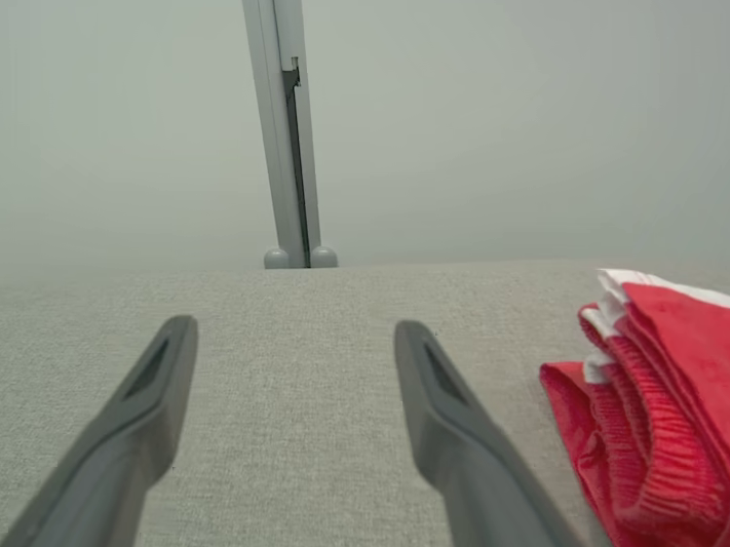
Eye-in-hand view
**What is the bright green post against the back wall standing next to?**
The post is grey, not green; it stands by the table's far edge.

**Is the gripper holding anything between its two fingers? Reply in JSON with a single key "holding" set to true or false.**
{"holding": false}

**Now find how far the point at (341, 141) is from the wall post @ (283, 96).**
9.4 cm.

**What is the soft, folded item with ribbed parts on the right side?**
a folded piece of fabric

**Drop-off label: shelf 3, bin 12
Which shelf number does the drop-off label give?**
shelf 3

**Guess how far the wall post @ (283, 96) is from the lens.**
66.4 cm.

